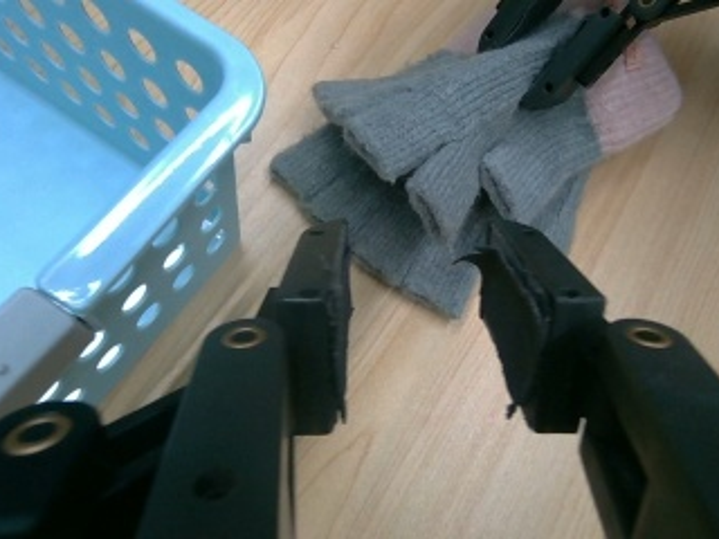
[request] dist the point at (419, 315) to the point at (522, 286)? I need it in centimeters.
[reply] 9.4 cm
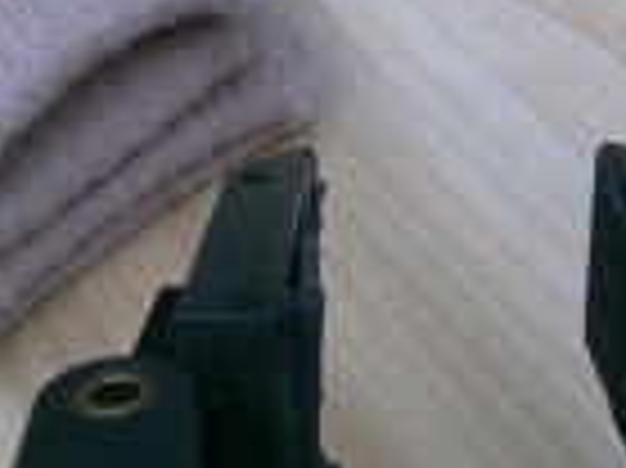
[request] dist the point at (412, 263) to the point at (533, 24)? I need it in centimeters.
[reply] 5.0 cm
